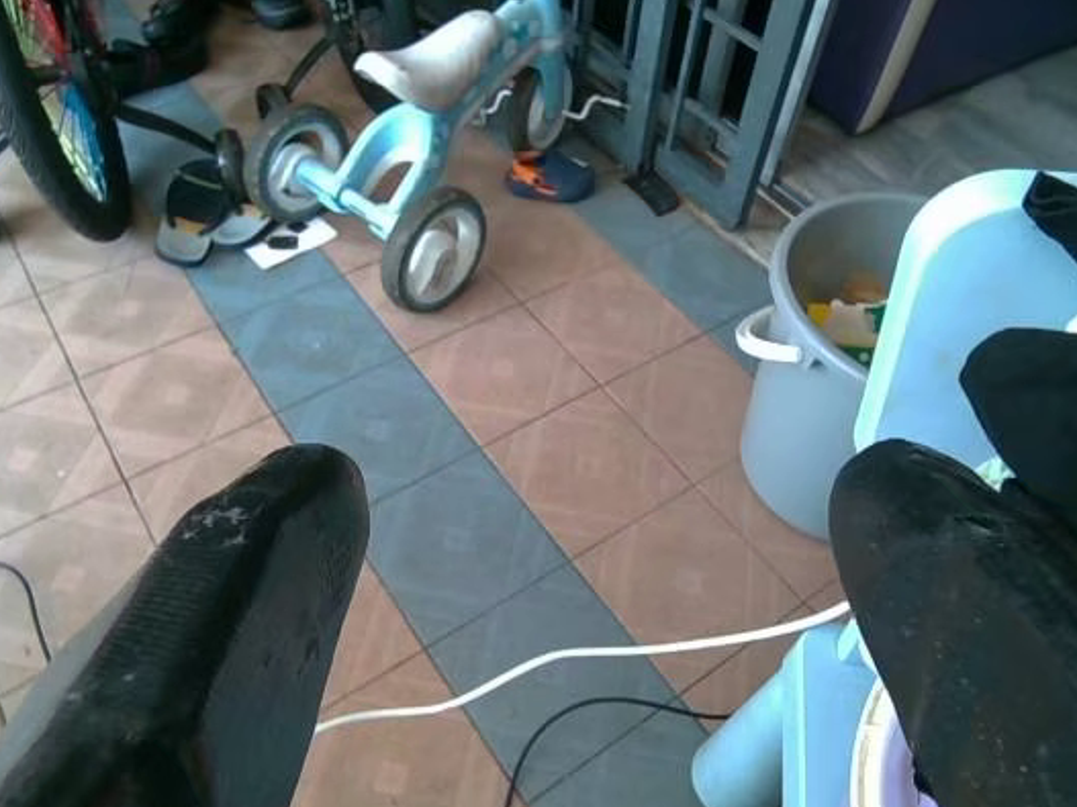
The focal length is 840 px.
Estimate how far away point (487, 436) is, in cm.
105.2
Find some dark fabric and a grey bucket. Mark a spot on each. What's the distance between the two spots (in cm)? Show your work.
Dark fabric: pixel (1047, 709), depth: about 6.3 cm
Grey bucket: pixel (798, 440), depth: about 88.7 cm
Offset across the image: about 22.1 cm
Depth offset = 88.7 - 6.3 = 82.4 cm
Straight-line distance = sqrt(offset across the image^2 + depth offset^2) = sqrt(22.1^2 + 82.4^2) = 85.3 cm
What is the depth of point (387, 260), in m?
1.07
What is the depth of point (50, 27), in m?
1.11
